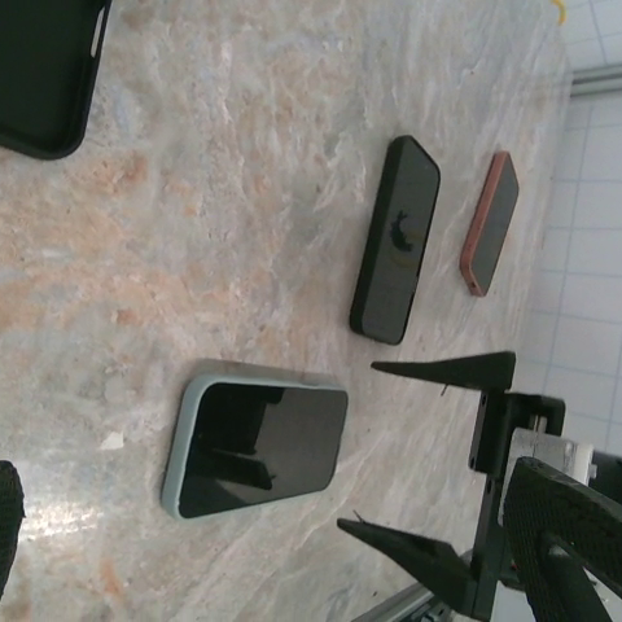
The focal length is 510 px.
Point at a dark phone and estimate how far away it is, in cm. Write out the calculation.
Position in the image: (408, 187)
Edge pixels: (374, 339), (419, 144)
Size in the image = √((419 − 374)² + (339 − 144)²) = 200 px
Real size ≈ 14.9 cm
Distance = focal length × real size / size in the image = 510 × 14.9 / 200 = 38.0 cm
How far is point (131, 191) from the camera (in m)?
0.213
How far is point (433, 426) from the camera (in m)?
0.511
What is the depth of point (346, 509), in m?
0.395
